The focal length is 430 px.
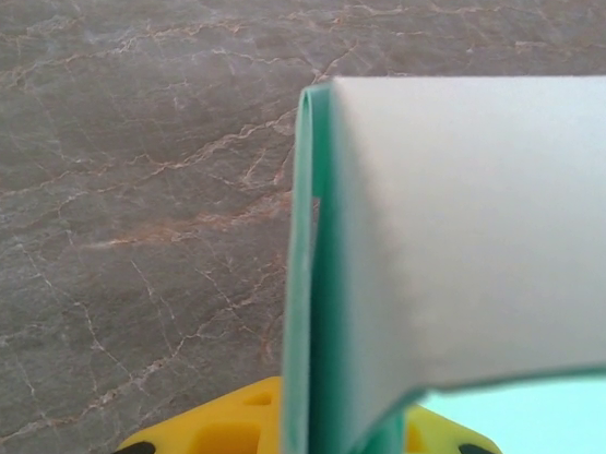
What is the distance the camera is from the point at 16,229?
0.150 metres

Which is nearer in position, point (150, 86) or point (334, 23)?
point (150, 86)

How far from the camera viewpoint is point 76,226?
156 mm

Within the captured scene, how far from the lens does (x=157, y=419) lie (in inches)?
5.28

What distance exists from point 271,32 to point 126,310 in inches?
6.78

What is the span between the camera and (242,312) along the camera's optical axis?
15.9 cm

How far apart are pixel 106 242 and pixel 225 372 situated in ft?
0.212

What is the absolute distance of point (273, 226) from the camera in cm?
18.1

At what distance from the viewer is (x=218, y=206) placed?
17.8 centimetres

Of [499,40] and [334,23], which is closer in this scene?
[334,23]

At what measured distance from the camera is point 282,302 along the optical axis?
0.544ft

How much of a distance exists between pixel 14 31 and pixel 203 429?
205mm

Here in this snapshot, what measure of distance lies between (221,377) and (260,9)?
20.4cm

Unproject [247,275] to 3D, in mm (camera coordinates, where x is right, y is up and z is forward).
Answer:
(-22, -19, 167)

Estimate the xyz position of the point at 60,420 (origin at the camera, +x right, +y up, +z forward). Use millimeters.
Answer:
(-73, -59, 126)

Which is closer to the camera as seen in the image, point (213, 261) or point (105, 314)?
point (105, 314)

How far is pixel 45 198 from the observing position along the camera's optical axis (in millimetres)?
158

